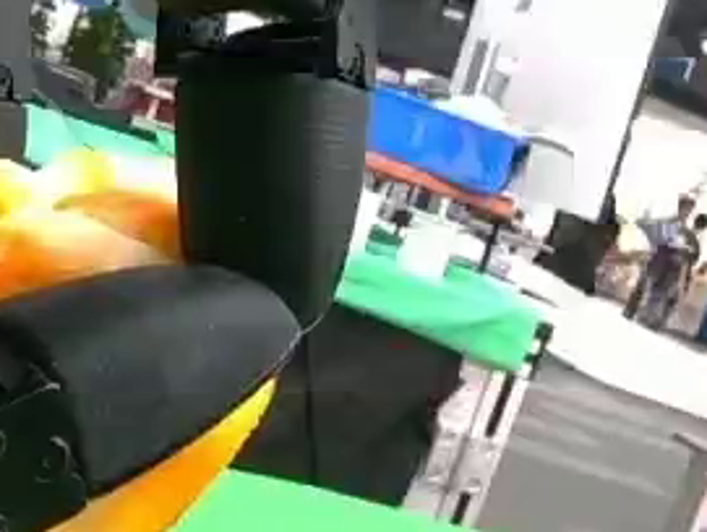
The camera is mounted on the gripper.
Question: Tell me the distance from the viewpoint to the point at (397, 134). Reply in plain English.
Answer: The distance between the lens and the point at (397, 134) is 1.167 m.

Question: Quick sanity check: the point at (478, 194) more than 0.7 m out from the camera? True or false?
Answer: True

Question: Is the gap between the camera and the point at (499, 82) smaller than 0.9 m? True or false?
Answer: False

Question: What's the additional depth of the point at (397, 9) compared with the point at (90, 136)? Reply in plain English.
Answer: The depth offset of the point at (397, 9) relative to the point at (90, 136) is 1.377 m.

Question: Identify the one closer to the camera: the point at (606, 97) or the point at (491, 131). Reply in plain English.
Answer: Comparing the point at (606, 97) and the point at (491, 131), the smaller distance from the camera belongs to the point at (491, 131).

